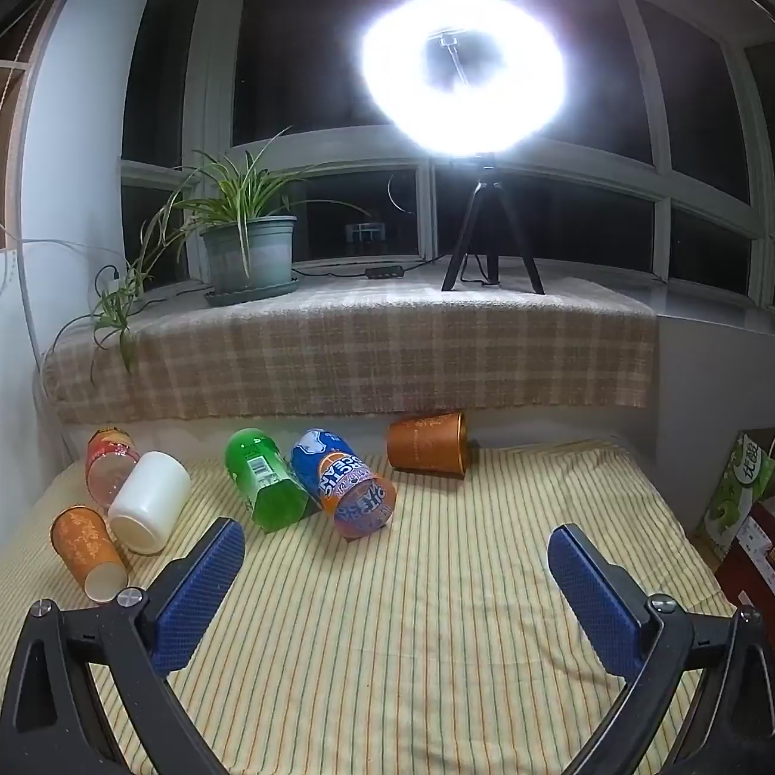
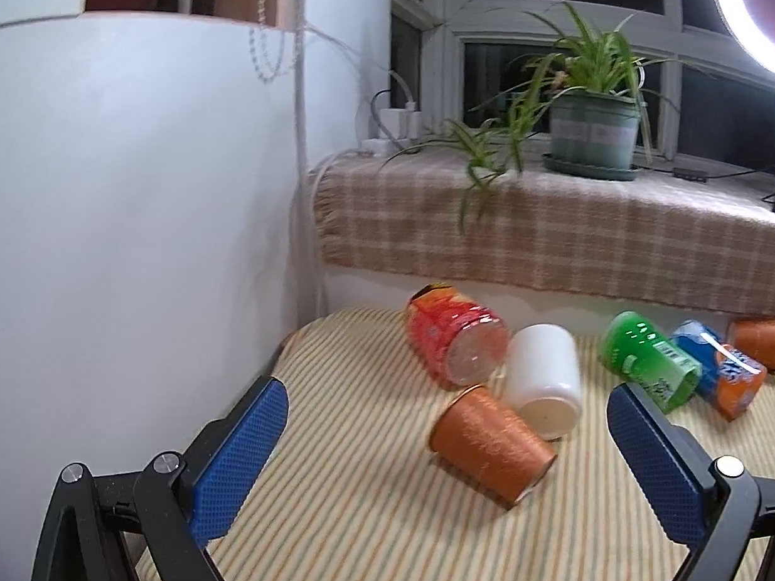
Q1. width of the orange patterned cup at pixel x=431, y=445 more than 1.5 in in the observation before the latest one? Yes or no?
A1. yes

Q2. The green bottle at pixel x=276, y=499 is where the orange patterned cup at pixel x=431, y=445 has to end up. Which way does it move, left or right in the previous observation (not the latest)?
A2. left

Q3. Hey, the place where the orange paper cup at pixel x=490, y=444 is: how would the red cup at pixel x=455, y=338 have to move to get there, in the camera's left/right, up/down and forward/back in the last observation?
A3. right by 0.9 in, then down by 2.5 in, then back by 4.2 in

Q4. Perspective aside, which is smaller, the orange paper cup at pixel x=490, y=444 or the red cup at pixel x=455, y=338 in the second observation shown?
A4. the orange paper cup

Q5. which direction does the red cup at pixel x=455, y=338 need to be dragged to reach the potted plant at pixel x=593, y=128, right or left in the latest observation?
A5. right

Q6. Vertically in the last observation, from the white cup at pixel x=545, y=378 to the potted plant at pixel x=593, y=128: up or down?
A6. up

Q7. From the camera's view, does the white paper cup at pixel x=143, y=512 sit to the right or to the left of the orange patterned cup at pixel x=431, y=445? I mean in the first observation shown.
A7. left

